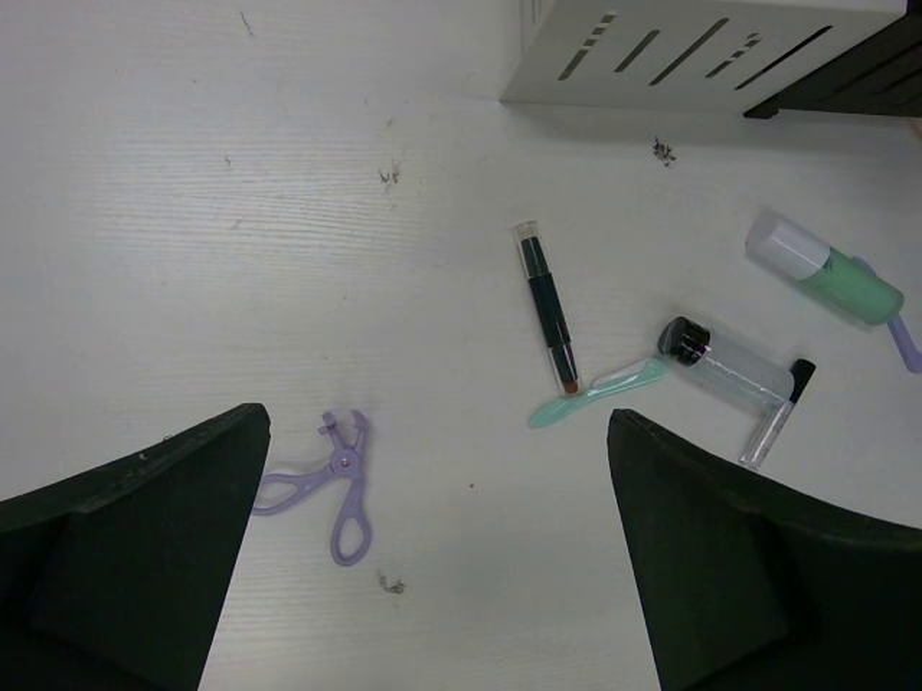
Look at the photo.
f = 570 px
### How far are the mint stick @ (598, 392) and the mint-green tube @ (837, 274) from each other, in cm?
The distance is about 19.0 centimetres.

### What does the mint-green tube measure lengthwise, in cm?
That's around 12.0 centimetres.

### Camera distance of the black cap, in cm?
Its depth is about 37.3 centimetres.

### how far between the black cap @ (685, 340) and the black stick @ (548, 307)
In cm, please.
Just about 9.3 centimetres.

